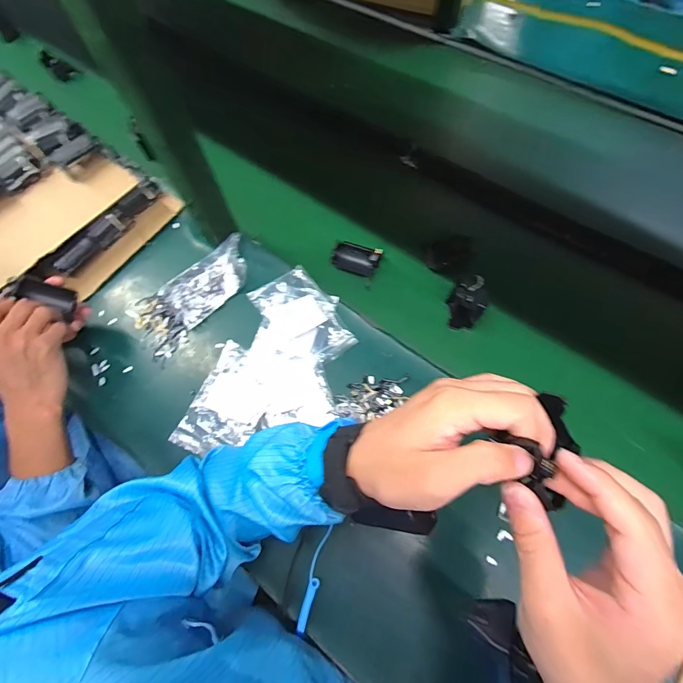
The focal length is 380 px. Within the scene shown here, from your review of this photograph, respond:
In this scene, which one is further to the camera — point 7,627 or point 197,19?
point 197,19

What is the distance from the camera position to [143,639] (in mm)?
246

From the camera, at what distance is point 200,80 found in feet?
1.699

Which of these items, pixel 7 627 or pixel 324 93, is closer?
pixel 7 627

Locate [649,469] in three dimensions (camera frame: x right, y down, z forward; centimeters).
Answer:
(36.7, 15.3, 44.8)

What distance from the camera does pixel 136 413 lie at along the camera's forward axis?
0.523 meters

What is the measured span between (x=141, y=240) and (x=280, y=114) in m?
0.313

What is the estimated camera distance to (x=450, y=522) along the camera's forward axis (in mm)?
429

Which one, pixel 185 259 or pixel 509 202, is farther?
pixel 509 202

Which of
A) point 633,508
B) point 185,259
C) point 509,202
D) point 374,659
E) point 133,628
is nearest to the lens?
point 633,508

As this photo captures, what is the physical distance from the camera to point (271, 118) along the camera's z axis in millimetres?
619

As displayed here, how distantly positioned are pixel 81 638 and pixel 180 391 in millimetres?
326

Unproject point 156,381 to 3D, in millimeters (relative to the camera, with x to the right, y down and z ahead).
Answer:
(-263, 56, 535)

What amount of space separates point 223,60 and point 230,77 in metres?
0.021

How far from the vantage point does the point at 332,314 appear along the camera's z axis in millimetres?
542

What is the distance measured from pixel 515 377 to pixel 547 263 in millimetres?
270

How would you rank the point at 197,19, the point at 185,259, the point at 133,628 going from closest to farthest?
the point at 133,628, the point at 197,19, the point at 185,259

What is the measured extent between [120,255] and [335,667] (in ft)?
2.101

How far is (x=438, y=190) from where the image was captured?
75.1cm

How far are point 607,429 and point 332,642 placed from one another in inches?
16.35

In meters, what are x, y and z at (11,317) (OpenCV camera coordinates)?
(-0.386, -0.028, 0.440)

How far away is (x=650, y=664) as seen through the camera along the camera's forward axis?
17.5 centimetres

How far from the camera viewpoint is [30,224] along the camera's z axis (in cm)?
62.9
